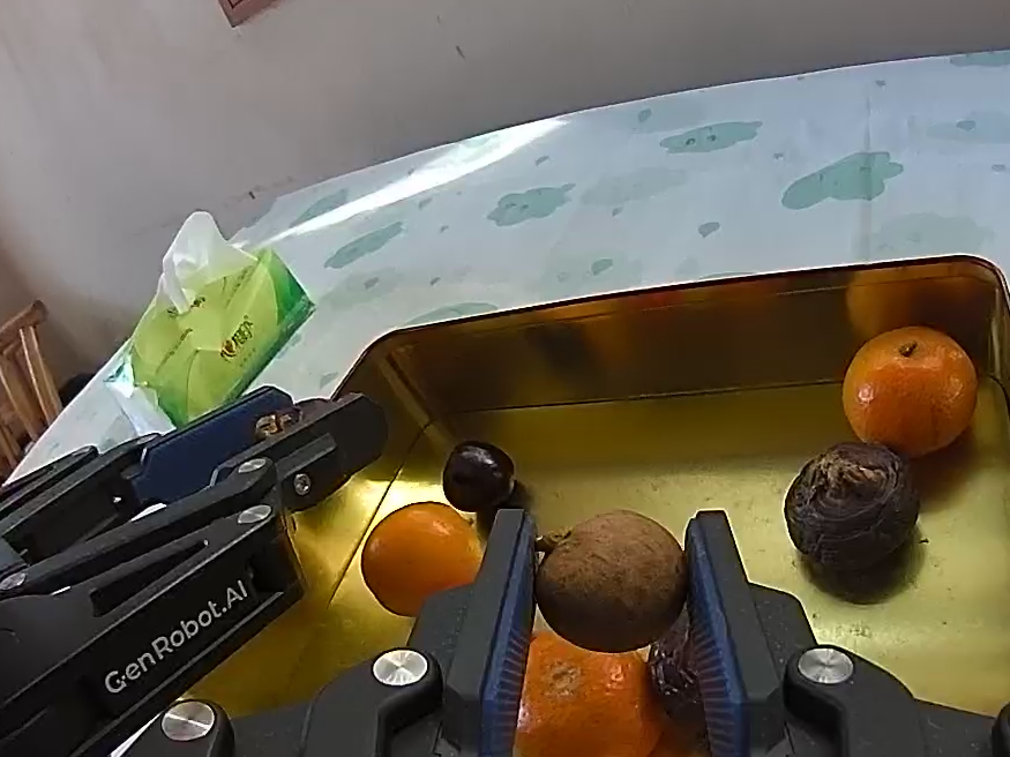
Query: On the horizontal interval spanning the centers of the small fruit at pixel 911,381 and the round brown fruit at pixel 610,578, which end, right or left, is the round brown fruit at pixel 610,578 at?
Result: Left.
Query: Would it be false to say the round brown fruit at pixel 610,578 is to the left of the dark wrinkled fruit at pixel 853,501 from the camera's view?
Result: No.
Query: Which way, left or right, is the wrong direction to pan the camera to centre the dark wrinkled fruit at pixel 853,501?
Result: Left.
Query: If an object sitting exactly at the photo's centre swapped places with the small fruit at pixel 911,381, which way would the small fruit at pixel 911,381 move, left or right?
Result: Left.
